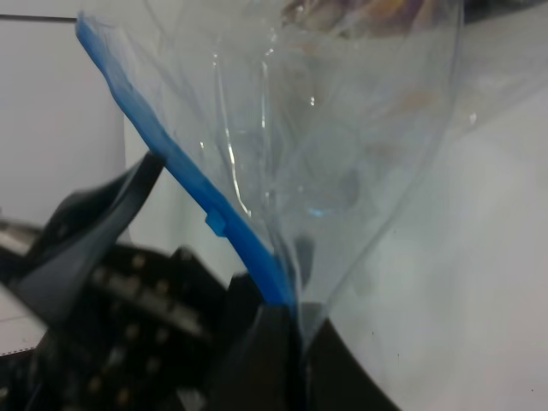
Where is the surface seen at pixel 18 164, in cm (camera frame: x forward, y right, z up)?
(69.5, -33.9, 5.9)

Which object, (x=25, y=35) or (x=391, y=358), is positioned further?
(x=25, y=35)

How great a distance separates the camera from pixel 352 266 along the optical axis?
0.954 ft

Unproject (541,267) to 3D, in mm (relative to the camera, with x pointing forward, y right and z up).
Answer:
(201, 104, -23)

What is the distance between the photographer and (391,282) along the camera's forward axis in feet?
0.903

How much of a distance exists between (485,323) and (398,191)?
0.072 meters

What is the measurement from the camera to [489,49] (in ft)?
0.689

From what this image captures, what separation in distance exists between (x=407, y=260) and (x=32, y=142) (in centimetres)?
58.6

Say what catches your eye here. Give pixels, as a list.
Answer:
- zipper strip (183, 175)

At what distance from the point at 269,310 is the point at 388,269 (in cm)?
17.7

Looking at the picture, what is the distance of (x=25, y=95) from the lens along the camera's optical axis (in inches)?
25.91

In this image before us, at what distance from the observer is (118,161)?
0.758 m

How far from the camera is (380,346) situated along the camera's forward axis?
0.289 meters

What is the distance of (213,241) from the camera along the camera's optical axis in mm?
485

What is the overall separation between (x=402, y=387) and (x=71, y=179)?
0.600 metres

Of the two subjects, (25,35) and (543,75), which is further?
(25,35)

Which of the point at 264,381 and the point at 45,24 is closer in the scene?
the point at 264,381

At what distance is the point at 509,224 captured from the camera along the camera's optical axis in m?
0.212
